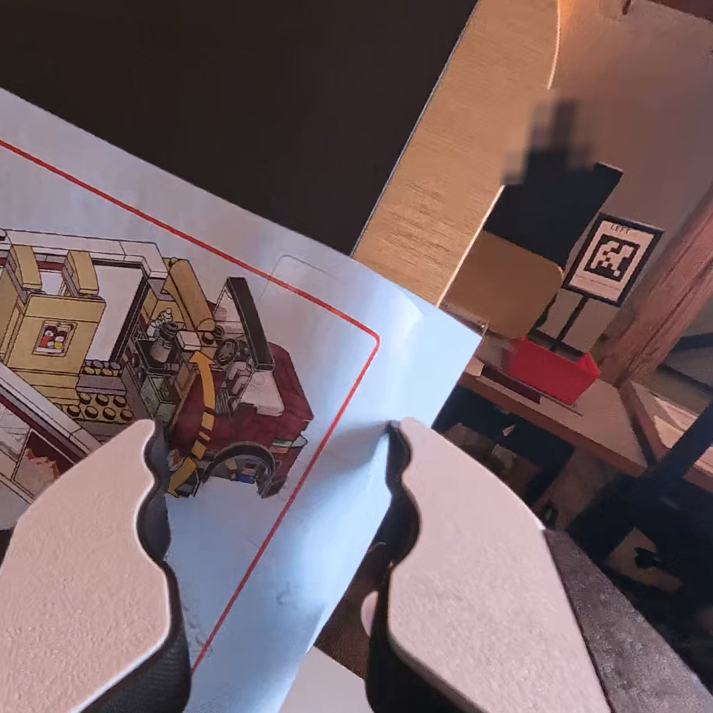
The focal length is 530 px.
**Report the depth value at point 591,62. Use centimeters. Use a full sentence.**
Point 591,62 sits 597.7 cm from the camera.

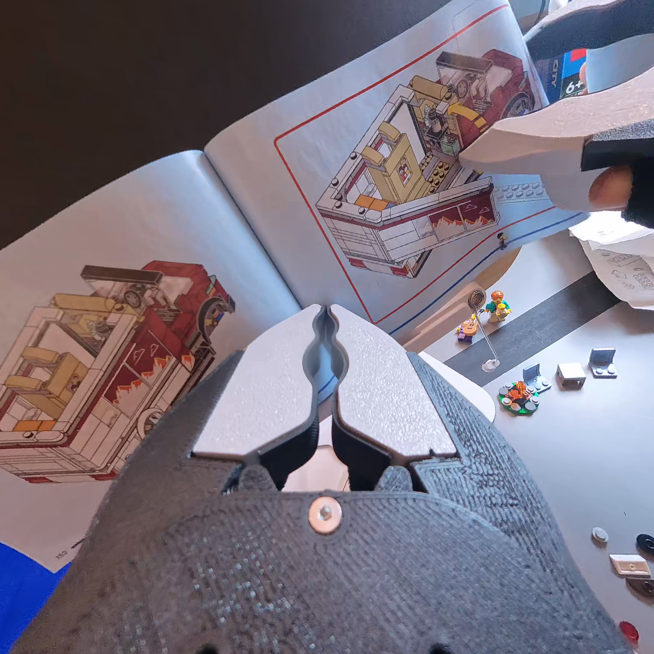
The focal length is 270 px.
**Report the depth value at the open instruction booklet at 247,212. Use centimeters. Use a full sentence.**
The open instruction booklet at 247,212 sits 12.1 cm from the camera.

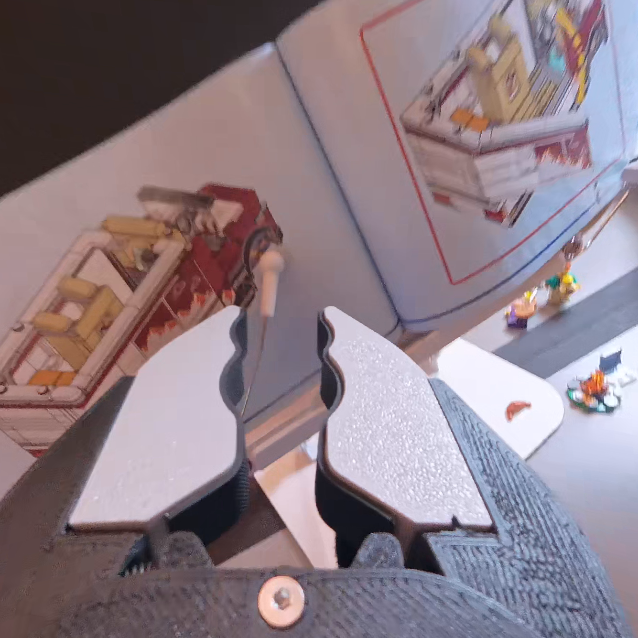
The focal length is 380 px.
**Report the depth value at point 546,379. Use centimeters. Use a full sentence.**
Point 546,379 sits 32.6 cm from the camera.

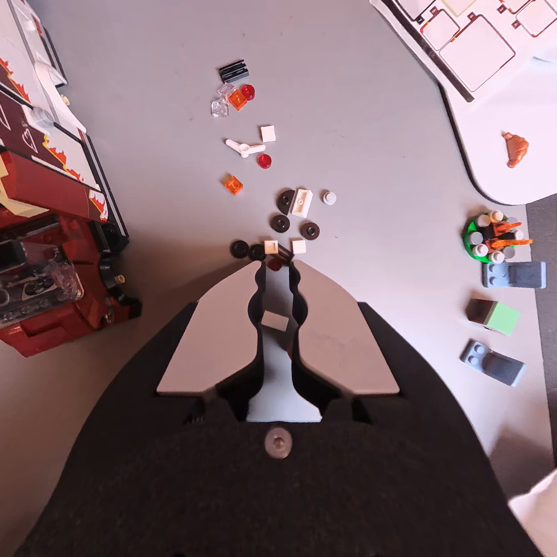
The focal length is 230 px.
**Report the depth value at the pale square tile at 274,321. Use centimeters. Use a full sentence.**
The pale square tile at 274,321 sits 14.5 cm from the camera.

